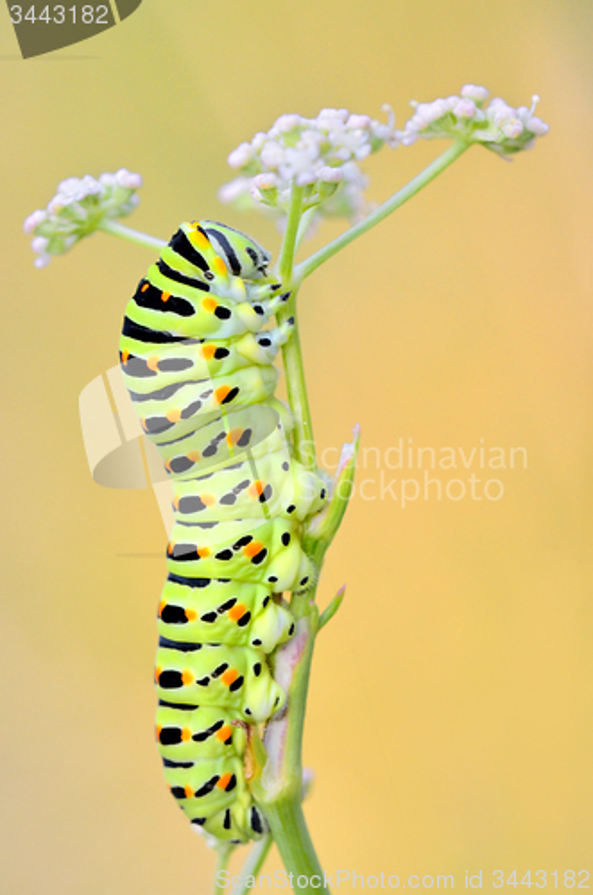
Identify whichever of the point at x=128, y=58 and the white flower cluster at x=309, y=160 lies farther from the camera.
the point at x=128, y=58

Is it more than 17 centimetres from the camera to the point at x=280, y=682? Yes or no?
no

How far apart, point to point, are the point at x=128, y=58 and the white flower cluster at x=309, y=160, in centimeters?
4.7 centimetres

What is the Euclidean distance between the point at x=217, y=727 and the point at x=280, y=682, in centimeters?
0.6 centimetres

